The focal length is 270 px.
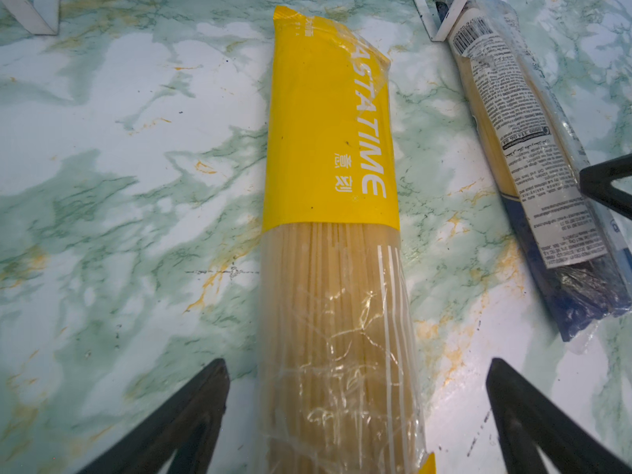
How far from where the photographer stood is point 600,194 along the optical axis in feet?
0.416

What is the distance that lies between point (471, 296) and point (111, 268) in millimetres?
204

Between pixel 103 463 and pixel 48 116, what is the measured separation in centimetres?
18.1

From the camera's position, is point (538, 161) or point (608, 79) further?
point (608, 79)

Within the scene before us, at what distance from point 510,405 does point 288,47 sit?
0.199 meters

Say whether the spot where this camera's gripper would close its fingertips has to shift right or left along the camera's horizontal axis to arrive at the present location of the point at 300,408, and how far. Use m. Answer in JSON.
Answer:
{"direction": "left", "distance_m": 0.019}

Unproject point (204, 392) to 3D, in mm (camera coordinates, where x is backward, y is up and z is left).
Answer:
(-91, -45, 33)

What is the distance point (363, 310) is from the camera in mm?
119

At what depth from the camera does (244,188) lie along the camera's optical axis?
0.168 m

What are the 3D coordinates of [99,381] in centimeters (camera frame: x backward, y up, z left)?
(-13.8, -5.9, 9.4)

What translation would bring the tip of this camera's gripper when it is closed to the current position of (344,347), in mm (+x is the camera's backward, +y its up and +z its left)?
(-19, 1, 1)

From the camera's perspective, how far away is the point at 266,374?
0.122 m

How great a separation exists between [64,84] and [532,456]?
0.897 feet

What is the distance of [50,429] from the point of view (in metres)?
0.133

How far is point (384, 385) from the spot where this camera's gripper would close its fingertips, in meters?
0.025

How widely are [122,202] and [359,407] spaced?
0.155m

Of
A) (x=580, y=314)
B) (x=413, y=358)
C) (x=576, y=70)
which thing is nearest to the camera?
(x=413, y=358)

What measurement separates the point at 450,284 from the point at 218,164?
0.536 ft

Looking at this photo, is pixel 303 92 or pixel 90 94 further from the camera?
pixel 90 94

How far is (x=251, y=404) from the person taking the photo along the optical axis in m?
0.140

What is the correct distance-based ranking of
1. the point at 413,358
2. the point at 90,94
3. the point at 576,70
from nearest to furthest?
the point at 413,358, the point at 90,94, the point at 576,70

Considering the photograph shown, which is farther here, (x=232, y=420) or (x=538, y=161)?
(x=538, y=161)

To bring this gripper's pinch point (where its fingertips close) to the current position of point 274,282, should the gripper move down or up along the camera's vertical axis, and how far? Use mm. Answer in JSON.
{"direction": "up", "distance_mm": 26}

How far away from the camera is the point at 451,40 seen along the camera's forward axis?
21.3 cm

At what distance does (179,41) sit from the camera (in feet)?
0.631

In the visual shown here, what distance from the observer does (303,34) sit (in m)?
0.166

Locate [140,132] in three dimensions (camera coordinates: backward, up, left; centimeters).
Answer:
(-17.2, 5.9, 10.2)
